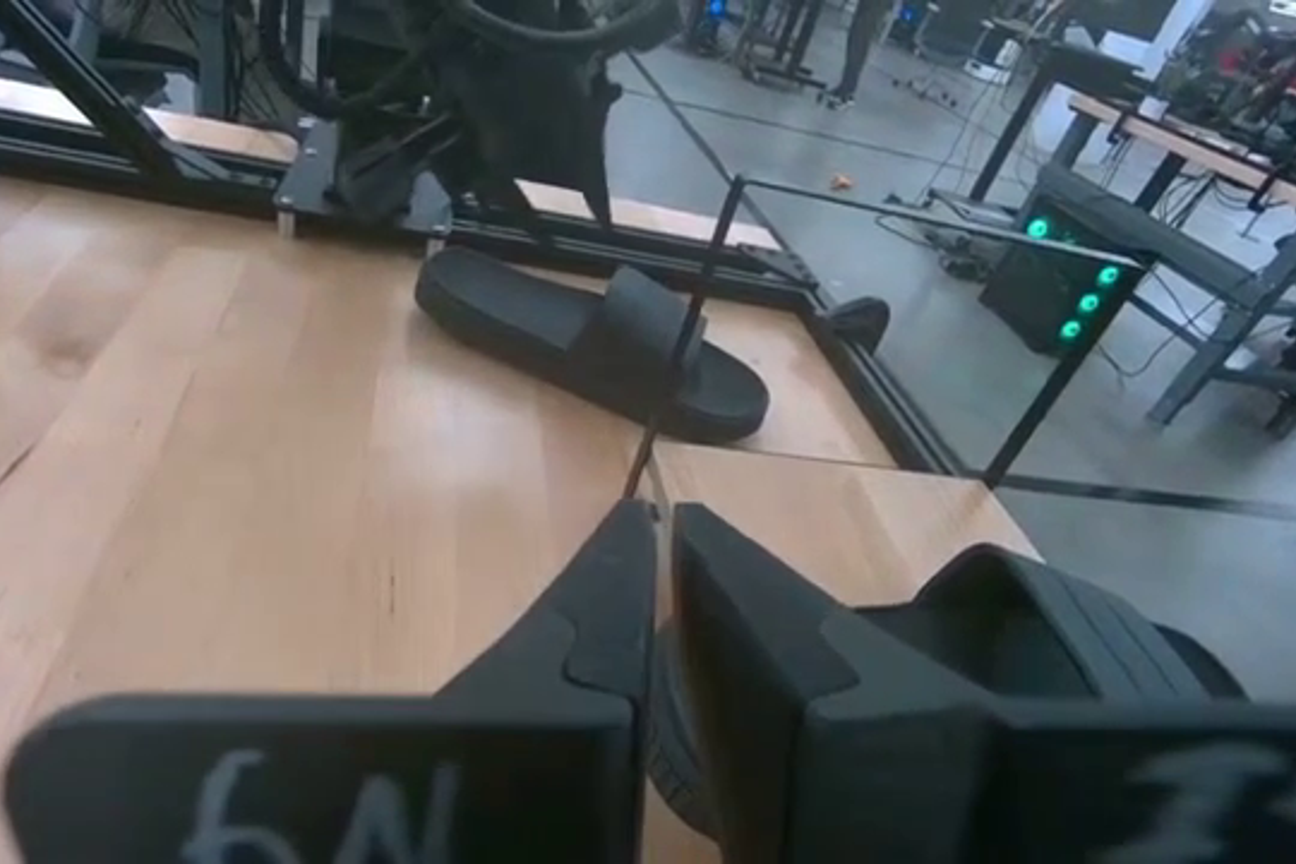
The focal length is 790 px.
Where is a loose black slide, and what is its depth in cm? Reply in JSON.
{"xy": [591, 344], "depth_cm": 46.7}
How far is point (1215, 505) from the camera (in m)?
2.34
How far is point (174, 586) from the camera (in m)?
0.30
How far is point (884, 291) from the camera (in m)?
3.10
